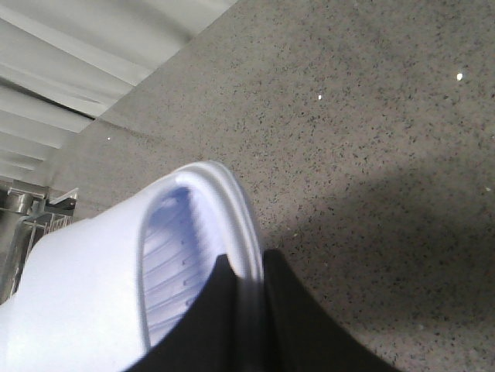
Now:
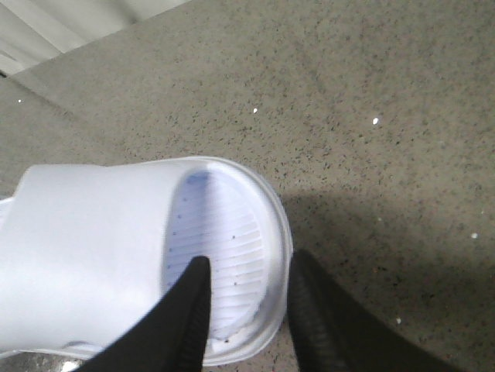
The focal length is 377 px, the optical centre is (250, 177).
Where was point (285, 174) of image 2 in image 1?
[365, 158]
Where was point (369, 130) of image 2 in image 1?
[454, 88]
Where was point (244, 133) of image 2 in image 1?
[313, 123]
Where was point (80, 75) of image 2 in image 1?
[152, 103]
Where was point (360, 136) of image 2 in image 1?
[445, 97]
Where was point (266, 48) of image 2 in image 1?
[319, 28]
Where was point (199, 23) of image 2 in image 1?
[248, 22]
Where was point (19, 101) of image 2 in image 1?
[109, 138]
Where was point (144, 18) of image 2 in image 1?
[197, 33]
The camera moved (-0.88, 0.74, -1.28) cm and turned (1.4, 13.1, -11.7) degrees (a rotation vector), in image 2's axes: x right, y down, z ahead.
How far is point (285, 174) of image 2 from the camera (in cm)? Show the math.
Match in image 1: (365, 158)
Lens distortion: small
Without the rotation = (365, 158) rotated by (-1.4, -13.1, 11.7) degrees = (276, 182)
Parallax in x = 276 - 285 = -9 px, too small to triangulate
Depth: about 34.3 cm
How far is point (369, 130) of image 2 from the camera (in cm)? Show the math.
Match in image 1: (454, 88)
Lens distortion: small
Without the rotation = (454, 88) rotated by (-1.4, -13.1, 11.7) degrees = (364, 136)
Parallax in y = 136 - 130 = 6 px, too small to triangulate
Depth: about 31.8 cm
